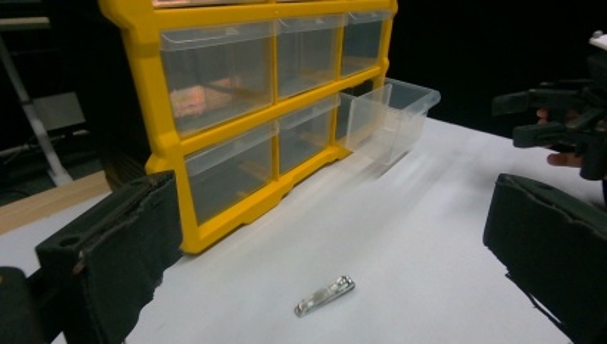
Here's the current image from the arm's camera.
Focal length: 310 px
If I'm looking through this camera, how far away is point (550, 228)? -> about 7.2 centimeters
From the camera's viewpoint, is the small metal nail clipper at (324, 295) closer in than the yellow drawer cabinet at (161, 135)? Write 1 for yes and 0 for no. -> 0
Let me know the depth of point (402, 257). -> about 31.3 centimeters
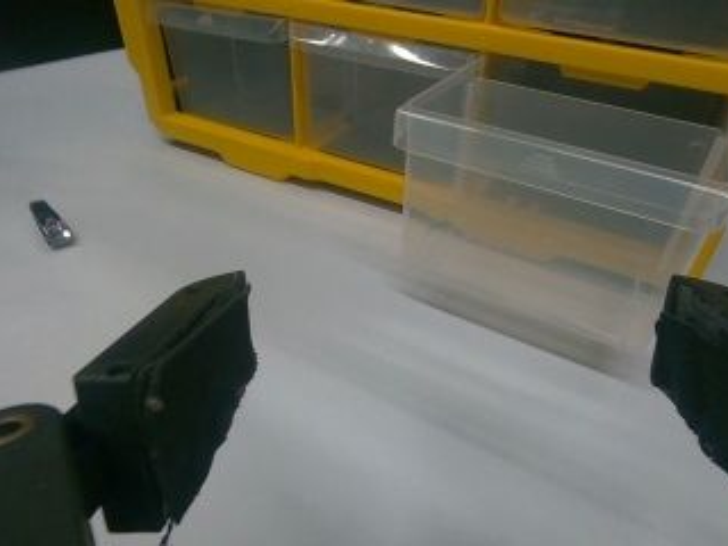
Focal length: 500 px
If I'm looking through this camera, how far away is the small metal nail clipper at (51, 224)? -> about 29.1 centimeters
From the camera's viewpoint, is point (538, 487) closer in than point (199, 290)? Write 1 for yes and 0 for no. -> 0
Let me know the depth of point (406, 524). -> about 16.3 centimeters
